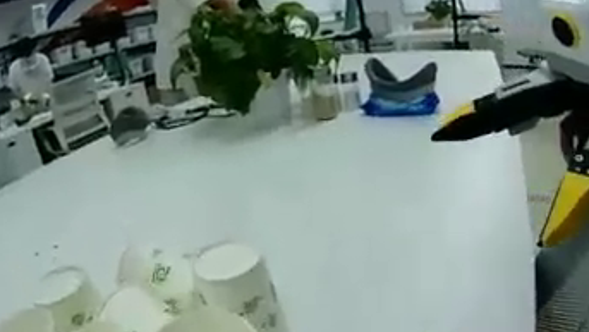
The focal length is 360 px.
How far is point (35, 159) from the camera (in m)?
2.43
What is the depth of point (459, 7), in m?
2.65
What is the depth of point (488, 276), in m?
0.28
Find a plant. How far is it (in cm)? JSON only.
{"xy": [239, 50], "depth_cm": 73.2}
